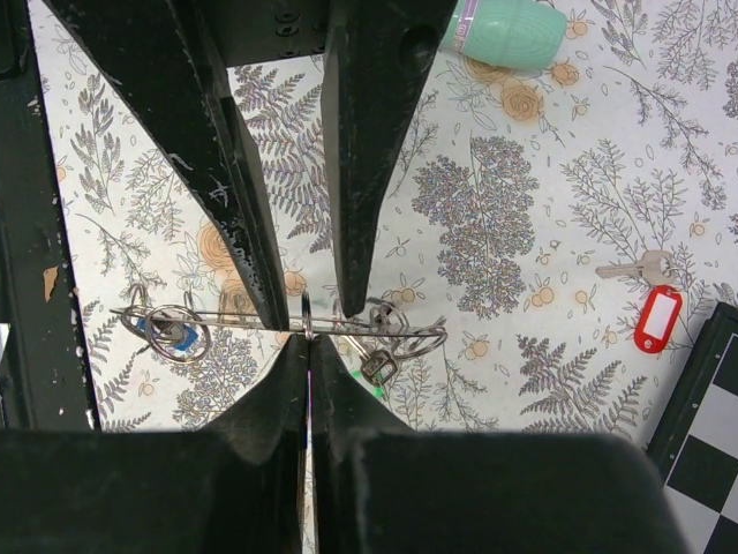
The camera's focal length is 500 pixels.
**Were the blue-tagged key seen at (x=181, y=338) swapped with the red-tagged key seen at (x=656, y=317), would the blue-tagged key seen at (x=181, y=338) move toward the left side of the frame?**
No.

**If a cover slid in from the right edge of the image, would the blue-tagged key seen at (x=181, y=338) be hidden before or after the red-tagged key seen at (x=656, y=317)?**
After.

